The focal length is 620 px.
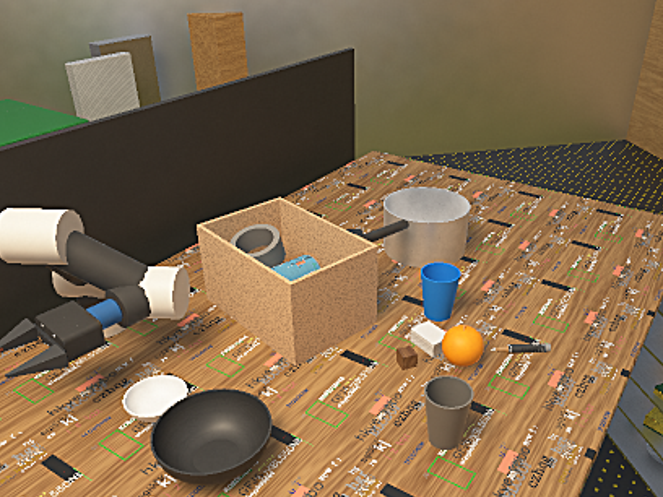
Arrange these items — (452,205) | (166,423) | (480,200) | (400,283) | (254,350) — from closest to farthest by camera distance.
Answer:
1. (166,423)
2. (254,350)
3. (400,283)
4. (452,205)
5. (480,200)

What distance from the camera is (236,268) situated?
115.8 centimetres

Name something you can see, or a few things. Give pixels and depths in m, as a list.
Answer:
- block [428,338]: 1.120 m
- cup [447,419]: 0.880 m
- pot [423,237]: 1.362 m

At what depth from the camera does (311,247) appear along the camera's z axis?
1.299 metres

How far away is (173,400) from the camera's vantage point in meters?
1.033

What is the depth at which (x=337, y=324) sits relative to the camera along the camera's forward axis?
3.740 ft

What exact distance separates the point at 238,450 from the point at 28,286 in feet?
2.067

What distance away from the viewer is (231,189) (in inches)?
66.89

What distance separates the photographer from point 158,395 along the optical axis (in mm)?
1042

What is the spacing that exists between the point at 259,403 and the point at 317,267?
1.110ft

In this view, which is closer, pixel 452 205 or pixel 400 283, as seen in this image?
pixel 400 283

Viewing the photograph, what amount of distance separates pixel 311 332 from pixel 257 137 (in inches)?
31.18

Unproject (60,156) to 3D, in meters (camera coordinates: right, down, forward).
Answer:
(-0.533, -0.181, 1.274)

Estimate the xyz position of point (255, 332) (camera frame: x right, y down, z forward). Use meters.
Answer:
(-0.142, 0.158, 1.184)

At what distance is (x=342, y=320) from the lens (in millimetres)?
1146

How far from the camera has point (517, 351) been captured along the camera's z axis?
1.110 m

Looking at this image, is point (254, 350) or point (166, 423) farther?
point (254, 350)

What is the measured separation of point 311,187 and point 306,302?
31.62 inches
